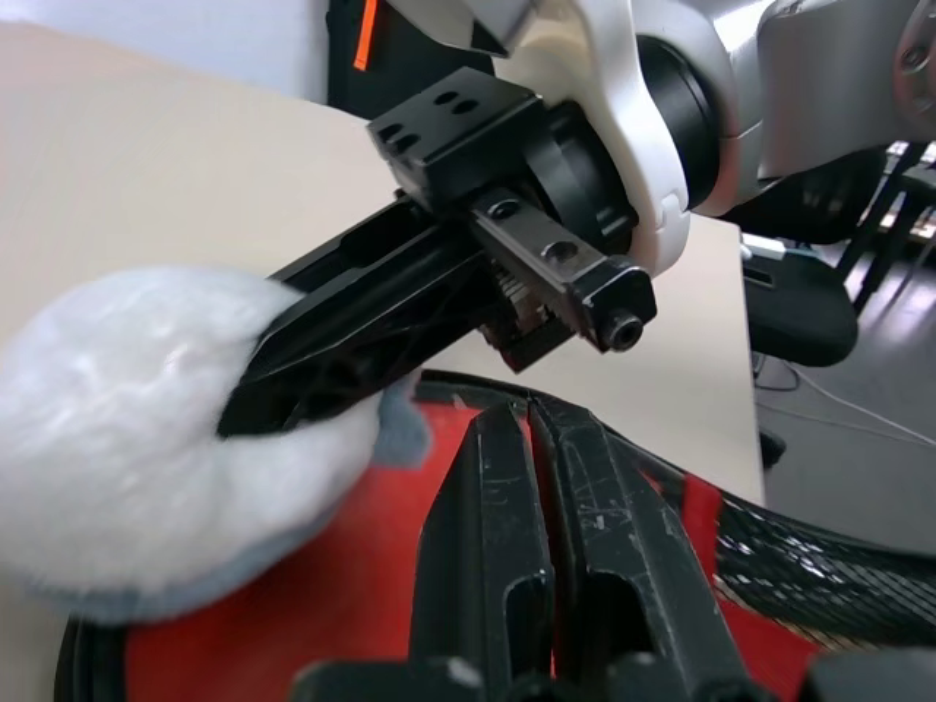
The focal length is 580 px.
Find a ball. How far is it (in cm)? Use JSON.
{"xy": [132, 423], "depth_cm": 9.6}
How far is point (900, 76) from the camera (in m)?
0.131
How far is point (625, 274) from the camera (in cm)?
9.5
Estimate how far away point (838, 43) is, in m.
0.126
